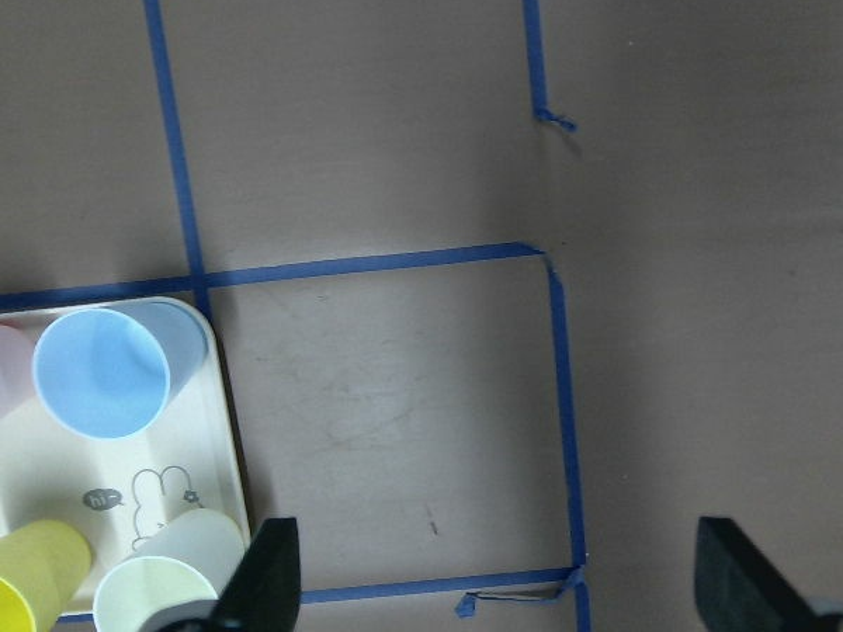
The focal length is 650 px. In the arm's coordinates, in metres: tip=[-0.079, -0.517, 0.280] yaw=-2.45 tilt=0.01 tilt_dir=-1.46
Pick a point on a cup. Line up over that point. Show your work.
Cup: at (114, 364)
Spot straight below the gripper: (472, 336)
Gap right in the picture ~ -0.236 m
Gap up in the picture ~ -0.008 m
Picture right, in the arm's axes = (cos(yaw), sin(yaw)) = (cos(-2.45), sin(-2.45)) = (-0.770, -0.638)
Picture up, in the arm's axes = (-sin(yaw), cos(yaw)) = (0.638, -0.770)
Move = gap right * picture right + gap up * picture up = -0.236 * (-0.770, -0.638) + (-0.008) * (0.638, -0.770) = (0.177, 0.157) m
New position = tip + move = (-0.079, -0.517) + (0.177, 0.157) = (0.098, -0.360) m
Distance to move = sqrt(0.177**2 + 0.157**2) = 0.237 m
Lined up before the move (within 0.02 m)? 0.237 >= 0.02, so no
